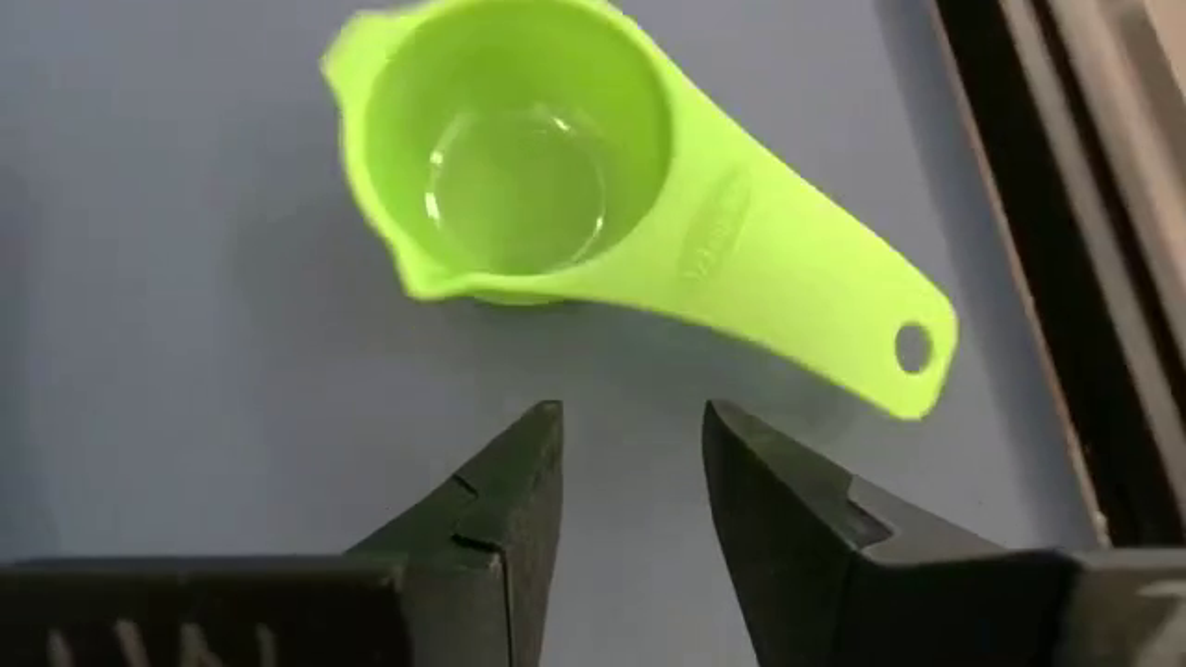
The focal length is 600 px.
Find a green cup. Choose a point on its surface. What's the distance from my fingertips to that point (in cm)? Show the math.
Where the fingertips would meet: at (646, 431), depth ≈ 10.9 cm
Green cup: at (558, 176), depth ≈ 13.9 cm
Ahead = object depth − fingertip depth = 13.9 − 10.9 = 3.0 cm
Right of the fingertips ≈ -1.7 cm
Down from the fingertips ≈ -5.3 cm
Distance = √(ahead² + right² + down²) = √(3.0² + (-1.7)² + (-5.3)²) = 6.3 cm
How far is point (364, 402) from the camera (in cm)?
13.7
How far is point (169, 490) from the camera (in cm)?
13.1
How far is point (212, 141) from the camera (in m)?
0.150
